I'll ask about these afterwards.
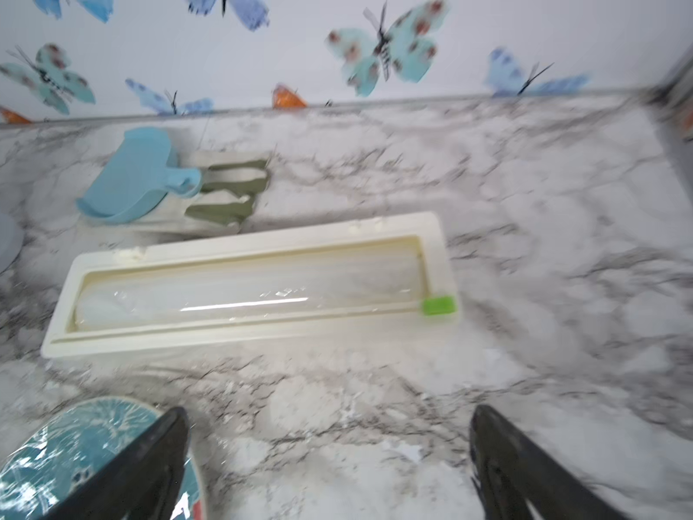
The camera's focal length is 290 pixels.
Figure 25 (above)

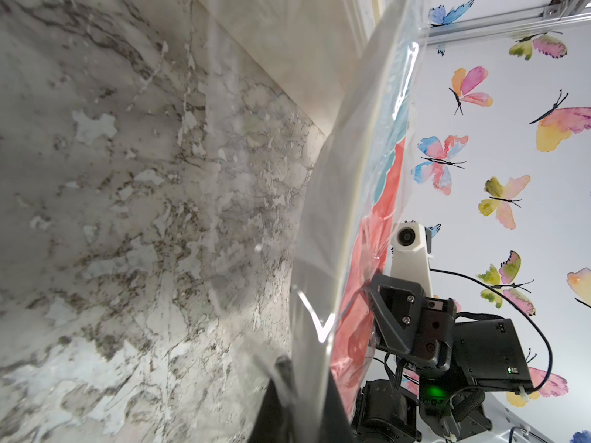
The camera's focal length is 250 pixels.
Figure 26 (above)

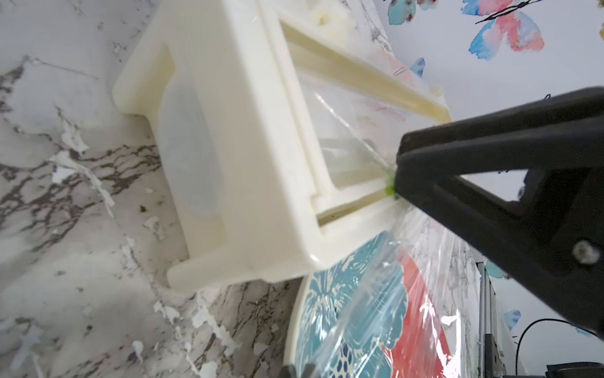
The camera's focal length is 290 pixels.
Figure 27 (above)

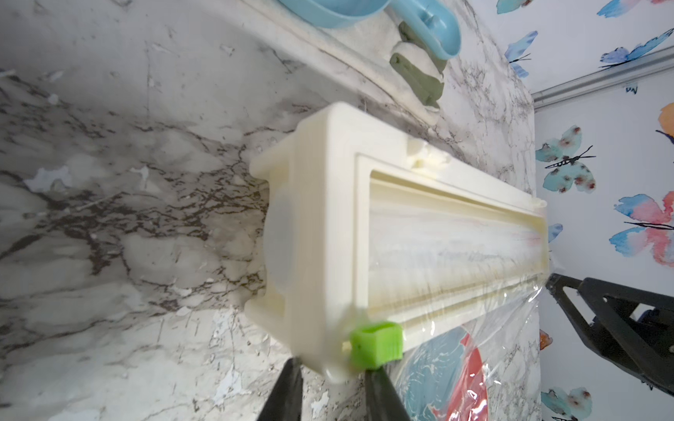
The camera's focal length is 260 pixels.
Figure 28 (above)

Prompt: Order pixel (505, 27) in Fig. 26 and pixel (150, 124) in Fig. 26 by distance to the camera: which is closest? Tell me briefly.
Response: Pixel (150, 124) in Fig. 26, by the look of it.

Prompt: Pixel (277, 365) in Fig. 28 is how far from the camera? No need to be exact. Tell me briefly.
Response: 15 cm.

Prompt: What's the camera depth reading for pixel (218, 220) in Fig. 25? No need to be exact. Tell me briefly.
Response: About 35 cm.

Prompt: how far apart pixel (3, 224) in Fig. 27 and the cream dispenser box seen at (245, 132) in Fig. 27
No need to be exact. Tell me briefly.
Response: Close to 8 cm.

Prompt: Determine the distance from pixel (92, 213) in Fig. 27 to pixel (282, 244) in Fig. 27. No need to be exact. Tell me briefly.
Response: ~8 cm

